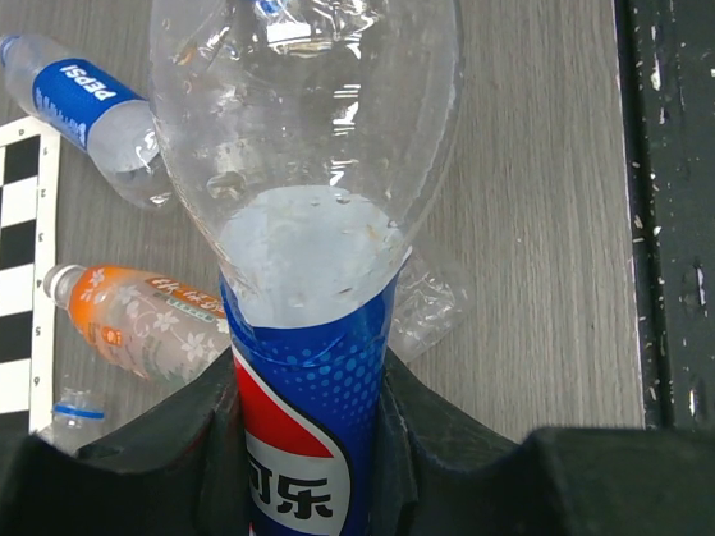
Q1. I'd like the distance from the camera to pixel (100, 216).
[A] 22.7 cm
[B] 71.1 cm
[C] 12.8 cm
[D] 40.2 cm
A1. D

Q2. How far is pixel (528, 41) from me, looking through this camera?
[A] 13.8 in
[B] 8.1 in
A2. A

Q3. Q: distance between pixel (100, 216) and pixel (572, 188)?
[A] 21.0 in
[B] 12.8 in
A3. B

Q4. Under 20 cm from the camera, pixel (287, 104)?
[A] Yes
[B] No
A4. A

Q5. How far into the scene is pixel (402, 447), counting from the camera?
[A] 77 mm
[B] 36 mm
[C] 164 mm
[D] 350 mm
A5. A

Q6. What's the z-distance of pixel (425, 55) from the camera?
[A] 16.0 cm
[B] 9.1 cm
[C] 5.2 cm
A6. B

